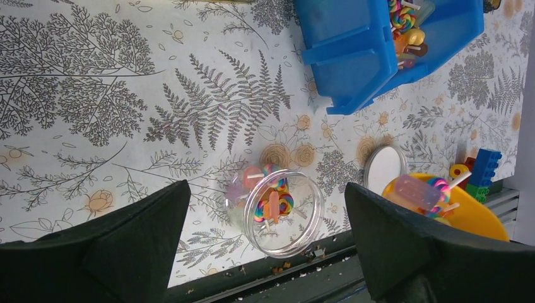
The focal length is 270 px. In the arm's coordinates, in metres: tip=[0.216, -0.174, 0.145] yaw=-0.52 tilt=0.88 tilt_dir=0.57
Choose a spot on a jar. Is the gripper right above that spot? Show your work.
Jar: pixel (283, 233)
Going straight down, the gripper lands at: (198, 159)
Error right in the picture ≈ 0.100 m
Error up in the picture ≈ -0.097 m
Picture right, in the arm's axes = (cos(yaw), sin(yaw)) = (cos(-0.52), sin(-0.52)) = (0.868, -0.497)
Picture up, in the arm's axes = (-sin(yaw), cos(yaw)) = (0.497, 0.868)
Move = error right * picture right + error up * picture up = 0.100 * (0.868, -0.497) + (-0.097) * (0.497, 0.868) = (0.039, -0.134) m
Target = tip + move = (0.216, -0.174) + (0.039, -0.134) = (0.255, -0.308) m
Distance to move = sqrt(0.039^2 + (-0.134)^2) = 0.140 m
Lined up (within 0.02 m)? 0.140 >= 0.02, so no
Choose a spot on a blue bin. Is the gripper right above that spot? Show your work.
Blue bin: pixel (350, 53)
Going straight down, the gripper lands at: (198, 159)
Error right in the picture ≈ 0.115 m
Error up in the picture ≈ 0.098 m
Picture right, in the arm's axes = (cos(yaw), sin(yaw)) = (cos(-0.52), sin(-0.52)) = (0.868, -0.497)
Picture up, in the arm's axes = (-sin(yaw), cos(yaw)) = (0.497, 0.868)
Move = error right * picture right + error up * picture up = 0.115 * (0.868, -0.497) + 0.098 * (0.497, 0.868) = (0.149, 0.028) m
Target = tip + move = (0.216, -0.174) + (0.149, 0.028) = (0.365, -0.146) m
Distance to move = sqrt(0.149^2 + 0.028^2) = 0.152 m
Lined up (within 0.02 m)? 0.152 >= 0.02, so no
